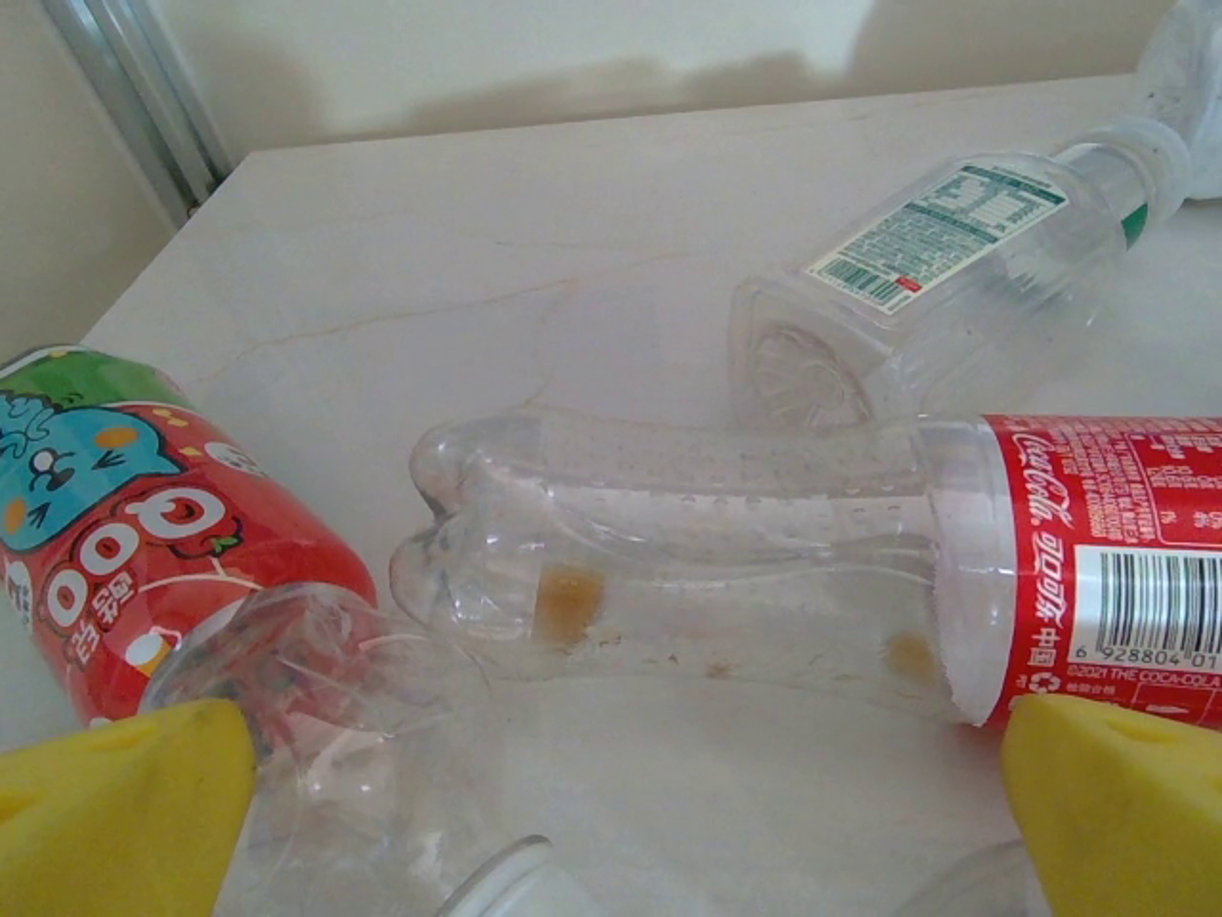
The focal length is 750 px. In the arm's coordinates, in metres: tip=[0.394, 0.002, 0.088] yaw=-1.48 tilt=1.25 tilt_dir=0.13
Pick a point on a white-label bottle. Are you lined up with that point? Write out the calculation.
White-label bottle: at (957, 268)
Where the gripper would land if lowered vertically: (662, 907)
Error right in the image ≈ 0.080 m
Error up in the image ≈ 0.117 m
Image right, in the arm's axes = (cos(yaw), sin(yaw)) = (cos(-1.48), sin(-1.48)) = (0.091, -0.996)
Image up, in the arm's axes = (-sin(yaw), cos(yaw)) = (0.996, 0.091)
Move = error right × image right + error up × image up = 0.080 × (0.091, -0.996) + 0.117 × (0.996, 0.091) = (0.124, -0.069) m
New position = tip + move = (0.394, 0.002) + (0.124, -0.069) = (0.518, -0.067) m
Distance to move = √(0.124² + (-0.069)²) = 0.142 m
Lined up (within 0.02 m)? 0.142 ≥ 0.02, so no
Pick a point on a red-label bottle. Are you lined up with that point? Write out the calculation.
Red-label bottle: at (726, 554)
Where the gripper would land if lowered vertically: (662, 907)
Error right in the image ≈ 0.018 m
Error up in the image ≈ 0.052 m
Image right, in the arm's axes = (cos(yaw), sin(yaw)) = (cos(-1.48), sin(-1.48)) = (0.091, -0.996)
Image up, in the arm's axes = (-sin(yaw), cos(yaw)) = (0.996, 0.091)
Move = error right × image right + error up × image up = 0.018 × (0.091, -0.996) + 0.052 × (0.996, 0.091) = (0.053, -0.013) m
New position = tip + move = (0.394, 0.002) + (0.053, -0.013) = (0.447, -0.011) m
Distance to move = √(0.053² + (-0.013)²) = 0.055 m
Lined up (within 0.02 m)? 0.055 ≥ 0.02, so no
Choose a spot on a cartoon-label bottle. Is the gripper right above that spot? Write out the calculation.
Cartoon-label bottle: at (134, 545)
Where the gripper would land if lowered vertically: (662, 907)
Error right in the image ≈ -0.097 m
Error up in the image ≈ 0.049 m
Image right, in the arm's axes = (cos(yaw), sin(yaw)) = (cos(-1.48), sin(-1.48)) = (0.091, -0.996)
Image up, in the arm's axes = (-sin(yaw), cos(yaw)) = (0.996, 0.091)
Move = error right × image right + error up × image up = -0.097 × (0.091, -0.996) + 0.049 × (0.996, 0.091) = (0.040, 0.101) m
New position = tip + move = (0.394, 0.002) + (0.040, 0.101) = (0.434, 0.103) m
Distance to move = √(0.040² + 0.101²) = 0.109 m
Lined up (within 0.02 m)? 0.109 ≥ 0.02, so no
